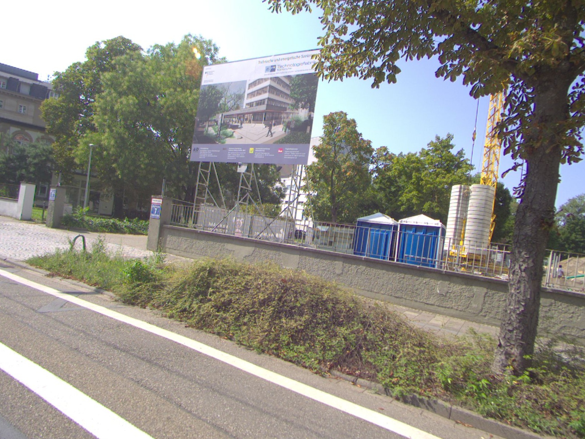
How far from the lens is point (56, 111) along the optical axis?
96.8 ft

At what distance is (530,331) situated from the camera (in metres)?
4.06

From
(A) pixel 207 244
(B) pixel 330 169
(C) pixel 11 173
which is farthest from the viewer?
(B) pixel 330 169

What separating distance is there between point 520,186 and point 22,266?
999cm

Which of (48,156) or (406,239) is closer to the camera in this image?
(406,239)

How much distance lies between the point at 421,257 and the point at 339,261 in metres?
2.06

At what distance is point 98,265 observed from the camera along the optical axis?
872 centimetres

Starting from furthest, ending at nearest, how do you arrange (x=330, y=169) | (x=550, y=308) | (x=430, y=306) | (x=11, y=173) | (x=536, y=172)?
(x=330, y=169), (x=11, y=173), (x=430, y=306), (x=550, y=308), (x=536, y=172)

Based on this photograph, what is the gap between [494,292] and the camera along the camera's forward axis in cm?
777

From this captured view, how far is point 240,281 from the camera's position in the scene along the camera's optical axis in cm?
584

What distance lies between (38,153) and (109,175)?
7.98 meters

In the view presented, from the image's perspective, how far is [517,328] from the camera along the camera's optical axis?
413cm

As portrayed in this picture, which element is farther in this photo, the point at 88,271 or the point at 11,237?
the point at 11,237

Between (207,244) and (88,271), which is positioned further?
(207,244)

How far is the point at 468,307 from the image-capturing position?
800 centimetres

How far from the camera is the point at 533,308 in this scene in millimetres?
4092

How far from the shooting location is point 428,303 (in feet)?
27.6

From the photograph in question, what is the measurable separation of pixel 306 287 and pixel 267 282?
2.16 feet

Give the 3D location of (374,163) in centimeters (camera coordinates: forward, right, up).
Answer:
(3950, 899, 582)

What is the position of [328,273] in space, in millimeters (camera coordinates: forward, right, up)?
(9729, 983, -1415)

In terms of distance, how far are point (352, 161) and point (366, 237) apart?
3517 centimetres

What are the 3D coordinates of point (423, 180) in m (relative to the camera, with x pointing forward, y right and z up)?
(32.95, 11.91, 3.39)

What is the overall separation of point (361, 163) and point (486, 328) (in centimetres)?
3330
